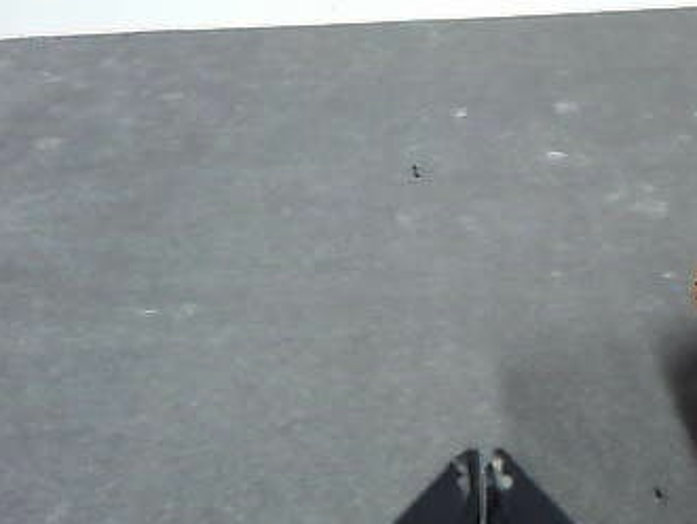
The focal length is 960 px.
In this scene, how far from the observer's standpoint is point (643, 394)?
0.34 metres

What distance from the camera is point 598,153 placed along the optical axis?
1.722 feet

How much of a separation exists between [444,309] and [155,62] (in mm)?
401

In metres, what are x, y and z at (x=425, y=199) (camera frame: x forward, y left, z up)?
(0.491, -0.039, 0.032)

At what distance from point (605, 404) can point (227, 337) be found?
0.507ft

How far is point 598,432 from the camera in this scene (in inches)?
12.61

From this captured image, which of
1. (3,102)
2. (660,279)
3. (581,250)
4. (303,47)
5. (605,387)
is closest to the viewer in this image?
(605,387)

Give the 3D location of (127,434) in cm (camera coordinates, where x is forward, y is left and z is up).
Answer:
(34.7, 7.6, -6.0)

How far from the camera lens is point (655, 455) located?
30.7 cm

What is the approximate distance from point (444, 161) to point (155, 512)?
11.01 inches

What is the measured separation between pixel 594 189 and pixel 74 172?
0.934 feet

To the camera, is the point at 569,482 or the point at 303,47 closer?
the point at 569,482

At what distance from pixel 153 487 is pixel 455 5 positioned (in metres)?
0.55

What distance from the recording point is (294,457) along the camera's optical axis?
0.33 meters

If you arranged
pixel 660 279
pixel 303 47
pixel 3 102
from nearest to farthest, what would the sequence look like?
pixel 660 279, pixel 3 102, pixel 303 47

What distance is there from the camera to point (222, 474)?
1.061 feet

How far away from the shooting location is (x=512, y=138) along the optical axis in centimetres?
55.2

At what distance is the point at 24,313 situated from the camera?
0.43m

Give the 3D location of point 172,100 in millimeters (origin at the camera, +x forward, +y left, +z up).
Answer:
(649, 113, 105)

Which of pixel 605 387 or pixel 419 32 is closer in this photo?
pixel 605 387

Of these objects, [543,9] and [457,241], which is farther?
[543,9]

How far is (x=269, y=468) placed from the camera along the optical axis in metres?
0.32

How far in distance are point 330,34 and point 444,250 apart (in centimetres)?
36.1
